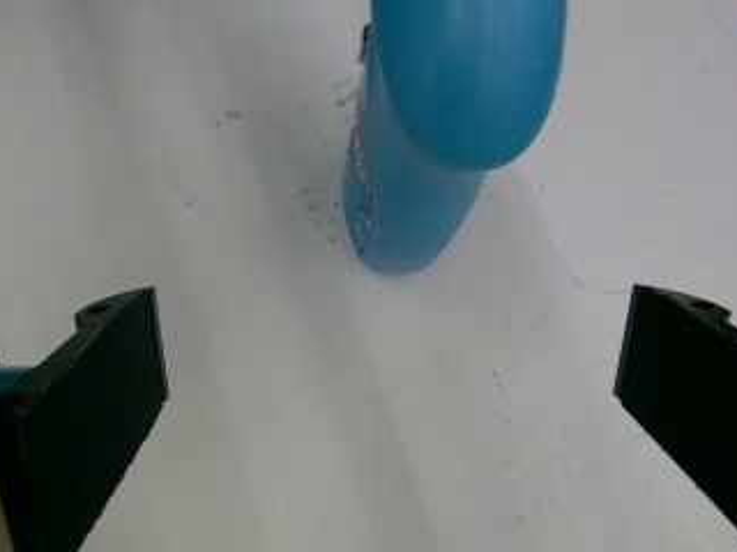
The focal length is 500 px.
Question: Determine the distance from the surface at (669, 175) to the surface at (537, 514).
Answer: Close to 21.0 cm.

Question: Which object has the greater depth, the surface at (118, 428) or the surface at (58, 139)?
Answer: The farther one is the surface at (58, 139).

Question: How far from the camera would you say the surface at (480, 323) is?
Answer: Looks like 27.7 cm.

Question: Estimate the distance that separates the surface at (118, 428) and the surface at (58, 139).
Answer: About 26.5 cm apart.

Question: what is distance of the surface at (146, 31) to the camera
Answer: Close to 29.9 cm.

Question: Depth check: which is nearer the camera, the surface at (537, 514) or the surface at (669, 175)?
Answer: I'd say the surface at (537, 514).

